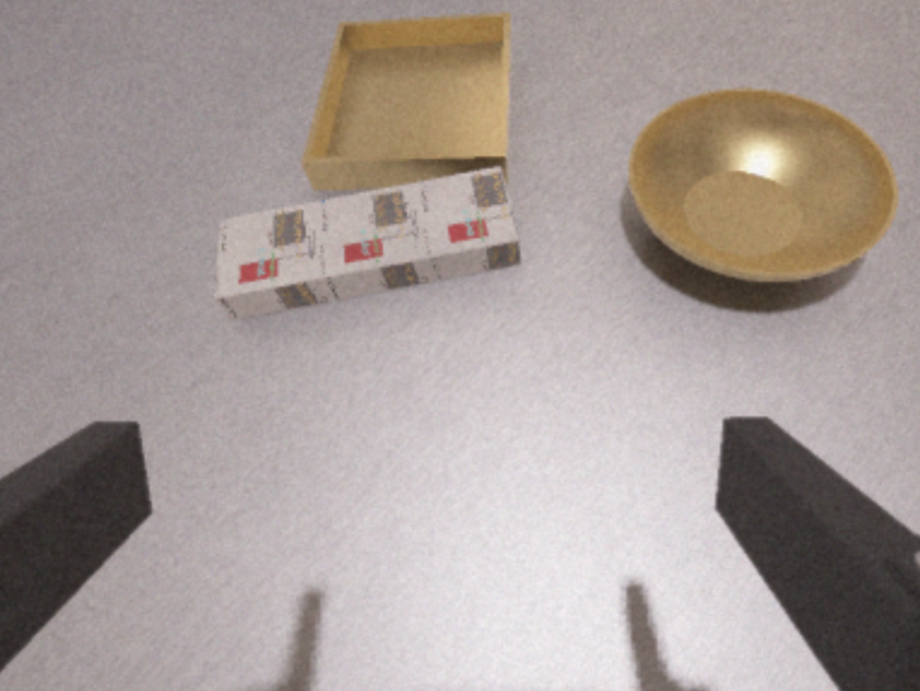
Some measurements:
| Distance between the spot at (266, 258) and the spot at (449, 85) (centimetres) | 17.4 |
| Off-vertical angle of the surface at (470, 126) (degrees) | 90 |
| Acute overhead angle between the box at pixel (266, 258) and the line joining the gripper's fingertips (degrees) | 9 |
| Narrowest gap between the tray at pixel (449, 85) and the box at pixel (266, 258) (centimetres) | 0.6 |
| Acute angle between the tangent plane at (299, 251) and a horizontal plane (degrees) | 0 |
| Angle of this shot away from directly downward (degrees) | 30 |
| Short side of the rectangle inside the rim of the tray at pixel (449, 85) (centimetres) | 10.9 |
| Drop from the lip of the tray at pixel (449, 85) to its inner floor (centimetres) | 1.8 |
